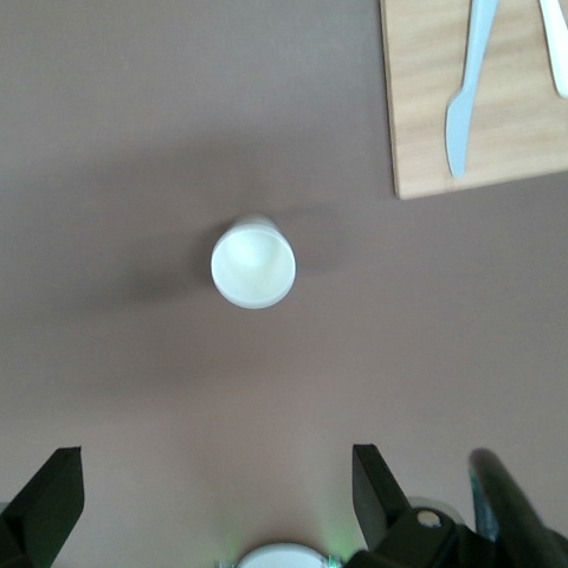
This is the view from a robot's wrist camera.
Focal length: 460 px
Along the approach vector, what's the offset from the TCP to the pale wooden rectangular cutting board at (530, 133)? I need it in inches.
Around 11.3 inches to go.

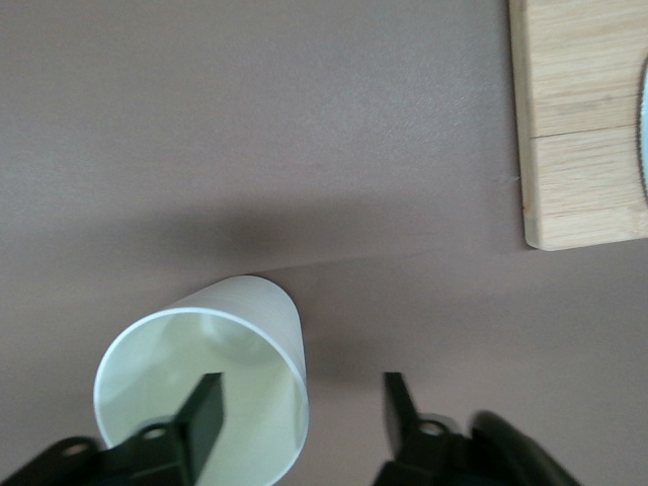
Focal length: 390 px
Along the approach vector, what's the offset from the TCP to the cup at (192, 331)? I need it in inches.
Around 1.5 inches to go.

